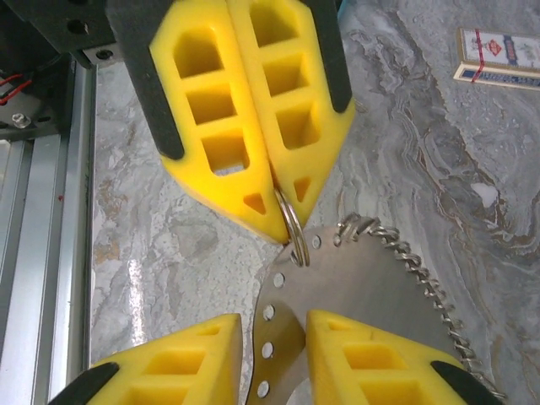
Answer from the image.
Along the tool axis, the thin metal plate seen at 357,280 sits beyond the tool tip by 0.8 inches.
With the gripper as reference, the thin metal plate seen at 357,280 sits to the right.
